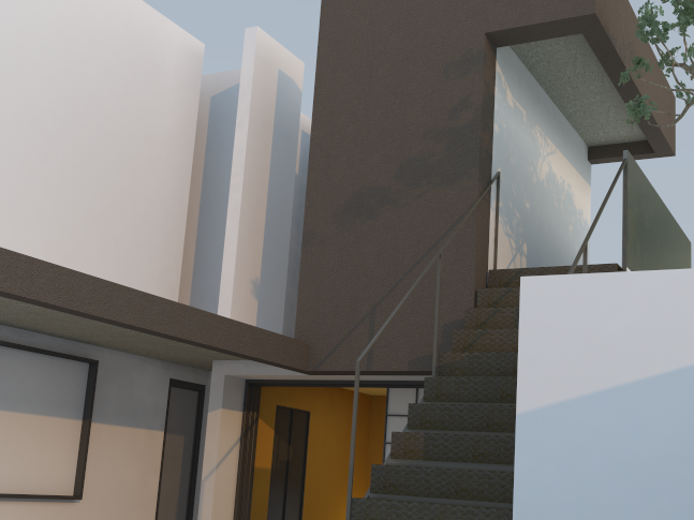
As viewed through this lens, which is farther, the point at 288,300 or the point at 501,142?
the point at 288,300

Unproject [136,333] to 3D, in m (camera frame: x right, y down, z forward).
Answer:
(-1.78, 0.63, 8.03)

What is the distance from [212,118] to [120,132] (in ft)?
6.64

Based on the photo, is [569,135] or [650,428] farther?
[569,135]

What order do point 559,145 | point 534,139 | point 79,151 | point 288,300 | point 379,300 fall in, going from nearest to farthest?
point 379,300
point 79,151
point 534,139
point 559,145
point 288,300

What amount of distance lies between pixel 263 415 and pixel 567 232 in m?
3.92

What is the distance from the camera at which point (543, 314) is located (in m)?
5.38

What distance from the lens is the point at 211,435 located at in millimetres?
9285

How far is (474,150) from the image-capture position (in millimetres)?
8270

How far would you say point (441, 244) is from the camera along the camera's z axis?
821 cm

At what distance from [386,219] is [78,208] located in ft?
9.50

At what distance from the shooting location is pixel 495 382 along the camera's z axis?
21.9ft

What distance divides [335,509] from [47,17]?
625 centimetres

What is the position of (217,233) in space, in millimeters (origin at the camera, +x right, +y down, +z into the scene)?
(-1491, -306, 10910)

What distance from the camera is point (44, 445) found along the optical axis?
8343 millimetres

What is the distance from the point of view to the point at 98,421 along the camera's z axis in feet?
29.4

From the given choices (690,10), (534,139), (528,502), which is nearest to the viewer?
(528,502)

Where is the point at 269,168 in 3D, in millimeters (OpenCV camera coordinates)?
(-836, -985, 10302)

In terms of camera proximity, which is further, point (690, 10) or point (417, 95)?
point (417, 95)

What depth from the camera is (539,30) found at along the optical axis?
27.5 ft

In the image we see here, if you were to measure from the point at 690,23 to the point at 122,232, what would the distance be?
18.1 ft

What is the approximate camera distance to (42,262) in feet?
19.4

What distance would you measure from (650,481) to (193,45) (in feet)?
24.5
